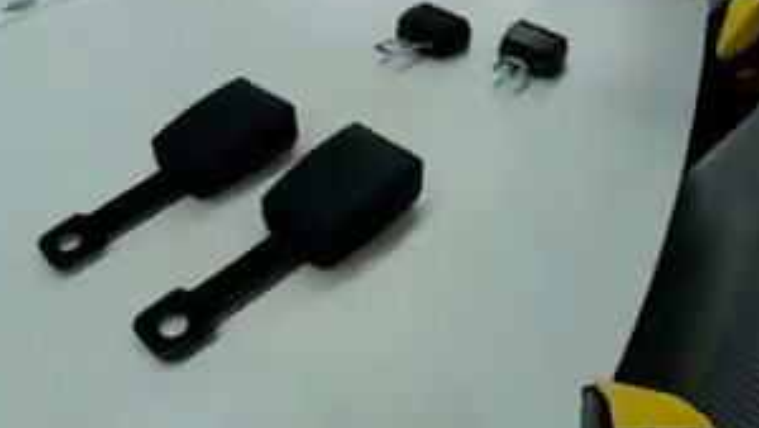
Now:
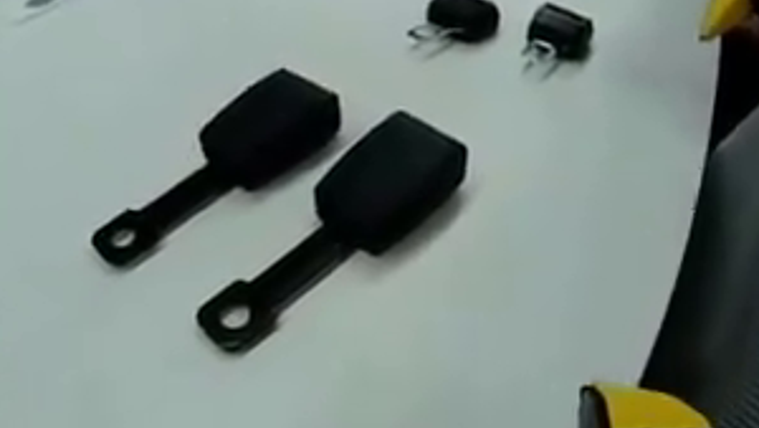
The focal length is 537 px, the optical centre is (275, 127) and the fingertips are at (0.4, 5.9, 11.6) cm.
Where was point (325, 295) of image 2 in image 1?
[269, 306]
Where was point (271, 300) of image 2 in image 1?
[212, 310]
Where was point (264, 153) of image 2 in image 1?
[222, 161]
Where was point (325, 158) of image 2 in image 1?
[278, 168]
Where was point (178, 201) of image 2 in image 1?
[126, 207]
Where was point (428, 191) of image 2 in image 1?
[382, 204]
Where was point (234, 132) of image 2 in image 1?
[187, 140]
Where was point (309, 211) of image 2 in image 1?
[257, 221]
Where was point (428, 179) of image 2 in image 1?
[382, 192]
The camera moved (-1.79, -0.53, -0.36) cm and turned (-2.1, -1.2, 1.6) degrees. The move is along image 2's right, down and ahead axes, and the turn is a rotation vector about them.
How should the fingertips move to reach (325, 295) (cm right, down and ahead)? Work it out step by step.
Same point in image 1: (269, 306)
Lens distortion: small
Corrected for the turn = (269, 306) rotated by (2.1, 1.2, -1.6) degrees = (285, 284)
Shift in x = 285 − 325 = -40 px
Pixels from centre = 285 − 275 = 10 px
Depth = (focal length × move right − pixels from centre × move ahead) ÷ shift = (537 × (-1.79) − 10 × (-0.36)) ÷ (-40) = (-961.23 − (-3.6)) ÷ (-40) = -957.63 ÷ (-40) = 23.9 cm
Right of the camera ≈ 2.3 cm
Down from the camera ≈ 7.7 cm
From the fingertips = (right, down, depth) − fingertips = (2.3, 7.7, 23.9) − (0.4, 5.9, 11.6) = (1.9, 1.8, 12.3) cm
Would the fingertips close on that exact spot? no
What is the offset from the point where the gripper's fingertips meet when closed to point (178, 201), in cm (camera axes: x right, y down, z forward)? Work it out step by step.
Same point in image 1: (126, 207)
Lens distortion: too large to triangulate
Depth ≈ 27.3 cm
Right of the camera = (x − centre x) × depth ÷ focal length = (178 − 275) × 27.3 ÷ 537 = -4.9 cm
Down from the camera = (y − centre y) × depth ÷ focal length = (201 − 127) × 27.3 ÷ 537 = 3.8 cm
From the fingertips = (right, down, depth) − fingertips = (-4.9, 3.8, 27.3) − (0.4, 5.9, 11.6) = (-5.3, -2.1, 15.7) cm
Would the fingertips close on that exact spot? no
